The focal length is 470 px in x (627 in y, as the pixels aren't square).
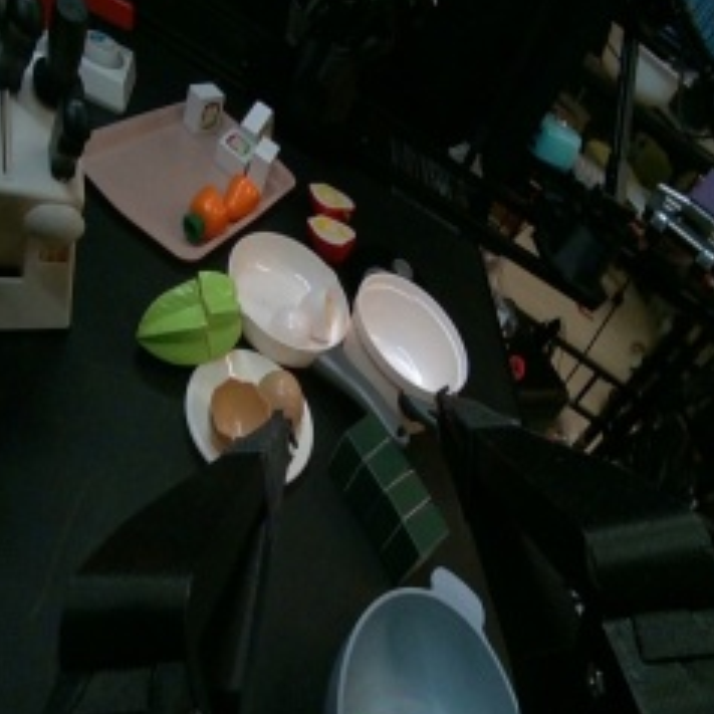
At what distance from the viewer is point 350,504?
364mm

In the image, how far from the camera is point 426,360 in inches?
17.85

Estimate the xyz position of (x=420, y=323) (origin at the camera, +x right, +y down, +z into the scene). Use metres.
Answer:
(0.063, -0.025, 0.468)

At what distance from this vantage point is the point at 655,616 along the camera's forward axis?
0.235 feet

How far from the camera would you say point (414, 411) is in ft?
1.30

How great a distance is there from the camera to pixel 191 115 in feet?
1.79

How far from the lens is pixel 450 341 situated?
0.46 meters

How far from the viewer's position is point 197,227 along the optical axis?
431 millimetres

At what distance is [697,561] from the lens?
7.2 cm

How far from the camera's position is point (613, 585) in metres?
0.07
